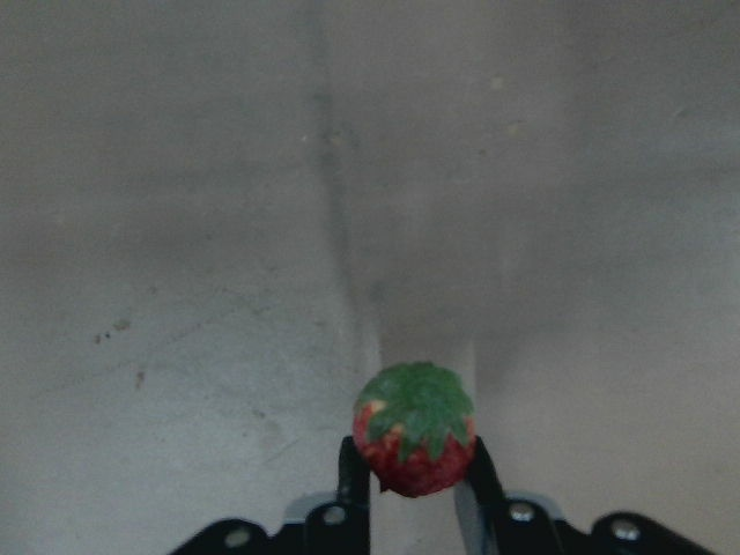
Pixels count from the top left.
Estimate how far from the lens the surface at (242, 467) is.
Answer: ~178 millimetres.
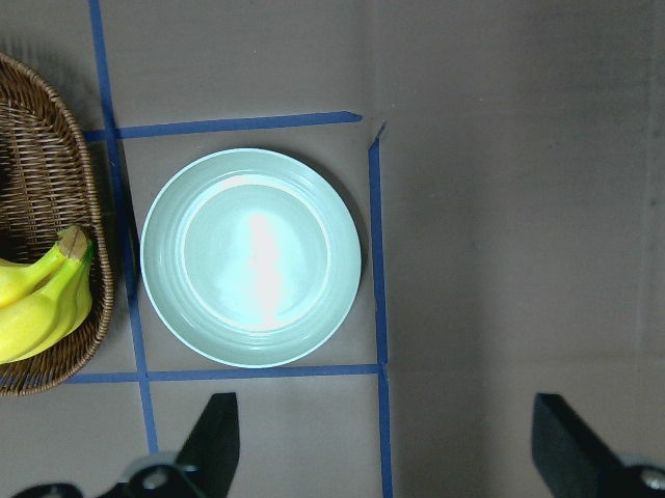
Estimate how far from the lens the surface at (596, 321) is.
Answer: ~454 millimetres.
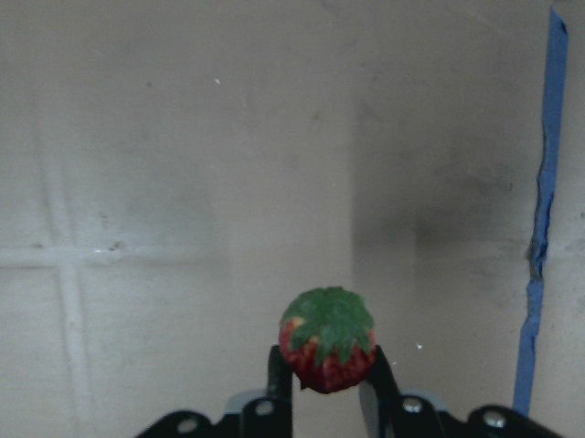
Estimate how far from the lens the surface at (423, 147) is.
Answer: ~198 millimetres.
